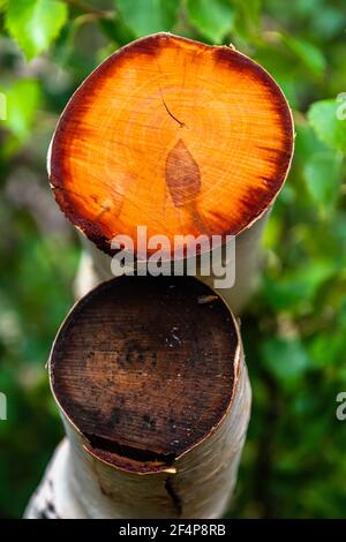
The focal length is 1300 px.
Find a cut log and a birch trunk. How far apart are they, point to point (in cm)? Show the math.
Cut log: pixel (173, 149), depth ~ 54.2 cm
Birch trunk: pixel (178, 399), depth ~ 55.4 cm
Difference in the image plane ~ 10.5 cm
Depth difference = 55.4 - 54.2 = 1.2 cm
Straight-line distance = sqrt(difference in the image plane**2 + depth difference**2) = sqrt(10.5**2 + 1.2**2) = 10.6 cm
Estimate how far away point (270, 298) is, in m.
0.822
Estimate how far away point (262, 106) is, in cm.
54.2
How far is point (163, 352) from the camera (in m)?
0.559
